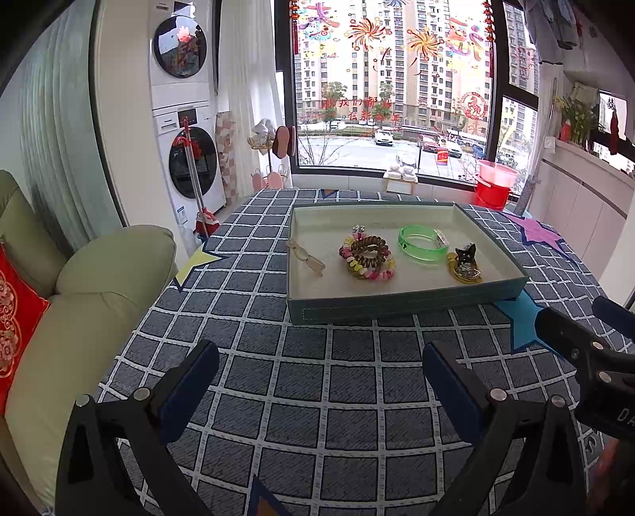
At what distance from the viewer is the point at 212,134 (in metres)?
1.466

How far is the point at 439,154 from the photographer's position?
1743mm

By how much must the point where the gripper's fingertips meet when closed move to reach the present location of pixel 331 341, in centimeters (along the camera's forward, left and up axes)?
(8.4, -1.1, -2.9)

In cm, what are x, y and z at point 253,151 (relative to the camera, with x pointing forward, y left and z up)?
(173.1, 52.8, 95.8)

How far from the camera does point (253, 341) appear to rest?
21.5 centimetres

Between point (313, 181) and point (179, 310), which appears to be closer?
point (179, 310)

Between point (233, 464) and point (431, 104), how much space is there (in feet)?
7.366

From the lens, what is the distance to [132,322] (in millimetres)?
370

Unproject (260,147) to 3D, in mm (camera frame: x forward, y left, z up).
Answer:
(1661, 455, 943)

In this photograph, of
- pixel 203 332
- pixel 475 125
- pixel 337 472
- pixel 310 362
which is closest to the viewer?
pixel 337 472

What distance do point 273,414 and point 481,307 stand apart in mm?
242

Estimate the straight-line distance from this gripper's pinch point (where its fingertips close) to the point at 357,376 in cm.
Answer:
8.1

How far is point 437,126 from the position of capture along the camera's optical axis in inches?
62.94

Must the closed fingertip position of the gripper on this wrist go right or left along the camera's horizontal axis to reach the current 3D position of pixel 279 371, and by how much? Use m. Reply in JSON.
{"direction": "left", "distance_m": 0.034}

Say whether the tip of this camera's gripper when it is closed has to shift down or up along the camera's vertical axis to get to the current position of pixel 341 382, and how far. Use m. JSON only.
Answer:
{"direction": "down", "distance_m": 0.054}

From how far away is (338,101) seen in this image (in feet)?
5.418

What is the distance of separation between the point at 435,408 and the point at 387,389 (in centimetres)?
4.4

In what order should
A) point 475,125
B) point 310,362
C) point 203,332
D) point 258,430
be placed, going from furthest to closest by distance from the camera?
1. point 475,125
2. point 203,332
3. point 310,362
4. point 258,430

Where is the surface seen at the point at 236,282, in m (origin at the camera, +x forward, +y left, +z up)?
(0.282, 0.100, -0.013)

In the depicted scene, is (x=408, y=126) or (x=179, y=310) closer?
(x=179, y=310)

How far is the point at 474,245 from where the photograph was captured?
0.272 metres

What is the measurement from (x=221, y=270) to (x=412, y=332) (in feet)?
0.790

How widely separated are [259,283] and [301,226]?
0.136 meters

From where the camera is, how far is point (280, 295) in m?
0.263

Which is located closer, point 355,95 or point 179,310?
point 179,310

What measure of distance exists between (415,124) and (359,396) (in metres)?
2.113

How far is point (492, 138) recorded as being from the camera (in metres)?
1.463
